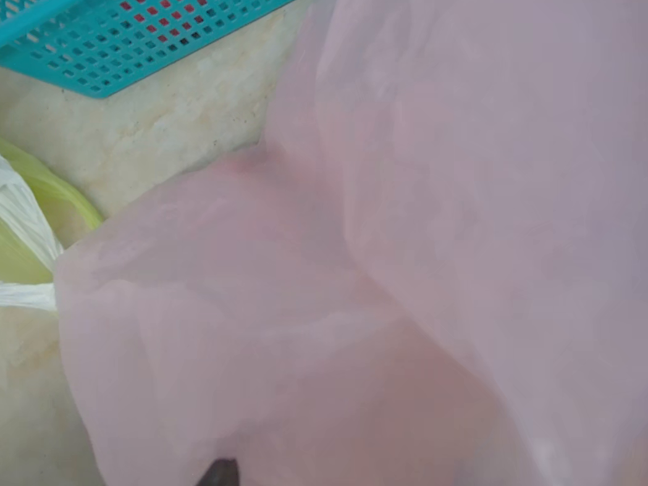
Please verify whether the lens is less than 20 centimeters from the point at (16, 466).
no
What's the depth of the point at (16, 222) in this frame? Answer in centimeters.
Maybe 29.5 centimeters.
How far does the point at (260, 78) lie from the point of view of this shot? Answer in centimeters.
I'd say 30.7 centimeters.
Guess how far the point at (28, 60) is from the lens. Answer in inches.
Looks like 10.7 inches.
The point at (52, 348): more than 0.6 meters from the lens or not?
no
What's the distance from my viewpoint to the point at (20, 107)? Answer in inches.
Around 14.3 inches.
